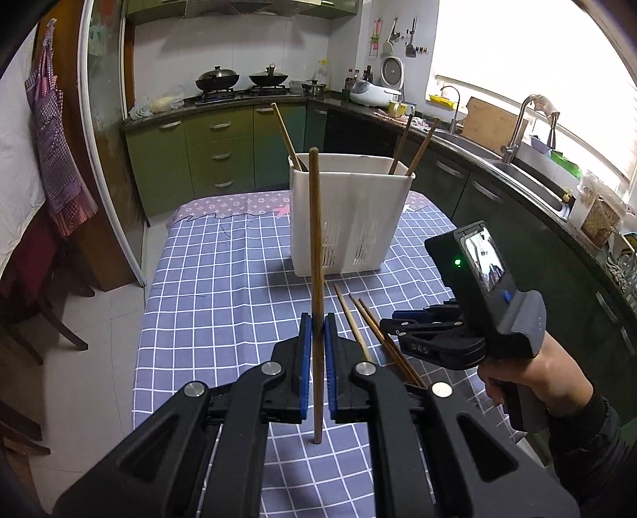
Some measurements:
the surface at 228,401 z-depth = 6.7 cm
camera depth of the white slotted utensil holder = 27.7 cm
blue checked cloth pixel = 223,279
